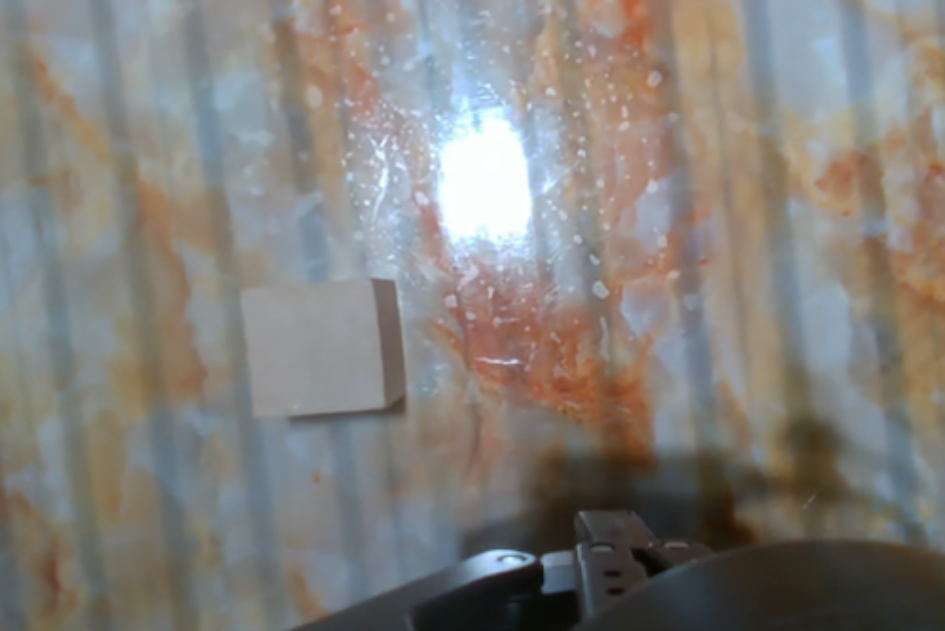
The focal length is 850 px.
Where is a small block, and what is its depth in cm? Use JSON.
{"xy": [320, 349], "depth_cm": 37.0}
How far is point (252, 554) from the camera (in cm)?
43.6
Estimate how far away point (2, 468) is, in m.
0.441
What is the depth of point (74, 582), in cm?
44.1
